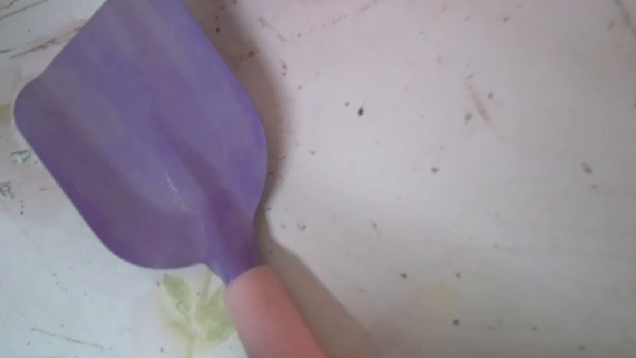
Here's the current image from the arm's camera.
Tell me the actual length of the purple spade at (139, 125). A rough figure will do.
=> ~4 inches
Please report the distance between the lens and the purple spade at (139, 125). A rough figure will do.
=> ~5 inches
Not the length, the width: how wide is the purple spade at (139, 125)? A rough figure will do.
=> ~3 inches
